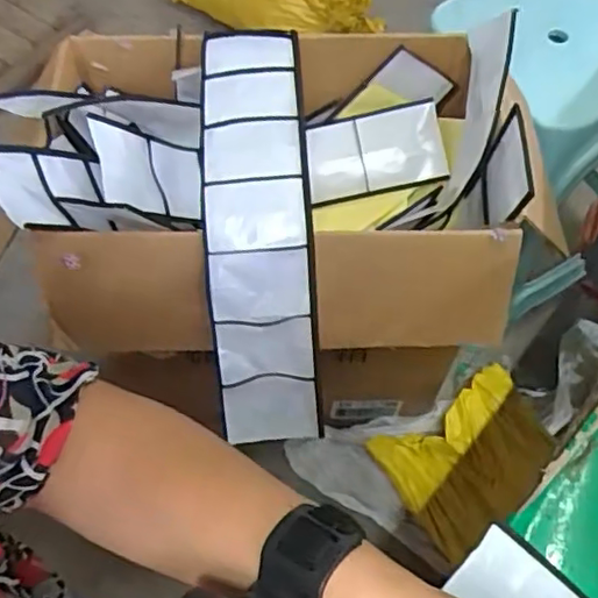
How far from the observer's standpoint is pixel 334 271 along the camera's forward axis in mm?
638

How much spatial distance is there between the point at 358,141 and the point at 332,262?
9.86 inches

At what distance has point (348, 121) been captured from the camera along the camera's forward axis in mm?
825

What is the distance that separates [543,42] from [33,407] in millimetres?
836

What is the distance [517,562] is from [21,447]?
27.5 centimetres

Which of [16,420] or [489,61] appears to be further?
[489,61]

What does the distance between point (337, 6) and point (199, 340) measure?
102.6 centimetres

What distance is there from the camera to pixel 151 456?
354 mm

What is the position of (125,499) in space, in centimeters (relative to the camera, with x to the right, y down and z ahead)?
(-8.8, 10.1, 35.0)

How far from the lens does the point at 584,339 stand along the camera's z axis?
104.7 cm

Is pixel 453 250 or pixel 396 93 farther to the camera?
pixel 396 93

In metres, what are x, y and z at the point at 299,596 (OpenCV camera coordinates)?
(0.000, 0.125, 0.291)

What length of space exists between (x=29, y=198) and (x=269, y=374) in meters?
0.266

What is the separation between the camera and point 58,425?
14.16 inches

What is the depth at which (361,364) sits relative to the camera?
0.884 m

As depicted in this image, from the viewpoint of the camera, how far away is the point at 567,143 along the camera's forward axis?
0.850 m

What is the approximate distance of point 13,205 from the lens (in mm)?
600

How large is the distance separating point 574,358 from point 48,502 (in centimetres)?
85.6

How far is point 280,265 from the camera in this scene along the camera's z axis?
626mm

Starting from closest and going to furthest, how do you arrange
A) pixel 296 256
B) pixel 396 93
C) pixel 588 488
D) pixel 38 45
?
pixel 588 488 < pixel 296 256 < pixel 396 93 < pixel 38 45

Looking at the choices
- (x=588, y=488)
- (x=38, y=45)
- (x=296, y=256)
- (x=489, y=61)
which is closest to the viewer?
(x=588, y=488)

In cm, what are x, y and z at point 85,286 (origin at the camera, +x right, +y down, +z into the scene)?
(-20.0, -1.1, 65.1)
